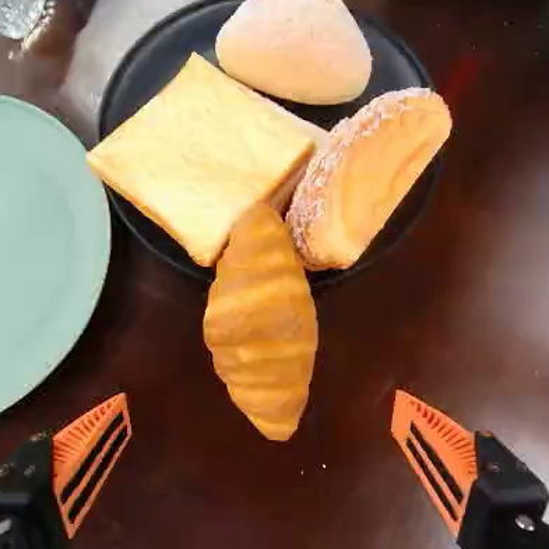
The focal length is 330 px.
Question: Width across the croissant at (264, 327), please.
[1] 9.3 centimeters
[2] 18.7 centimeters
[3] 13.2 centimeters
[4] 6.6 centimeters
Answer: [4] 6.6 centimeters

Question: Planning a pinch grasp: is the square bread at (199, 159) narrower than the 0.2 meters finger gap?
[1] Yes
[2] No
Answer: [1] Yes

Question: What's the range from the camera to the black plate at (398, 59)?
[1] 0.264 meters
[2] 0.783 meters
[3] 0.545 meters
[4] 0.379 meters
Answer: [1] 0.264 meters

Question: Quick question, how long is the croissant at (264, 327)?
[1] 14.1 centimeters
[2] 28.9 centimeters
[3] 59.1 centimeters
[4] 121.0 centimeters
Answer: [1] 14.1 centimeters

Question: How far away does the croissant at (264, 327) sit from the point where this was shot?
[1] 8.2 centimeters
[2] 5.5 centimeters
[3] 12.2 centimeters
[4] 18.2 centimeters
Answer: [4] 18.2 centimeters

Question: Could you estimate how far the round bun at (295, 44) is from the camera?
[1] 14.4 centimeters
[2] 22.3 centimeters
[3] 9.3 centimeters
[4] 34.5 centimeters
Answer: [2] 22.3 centimeters

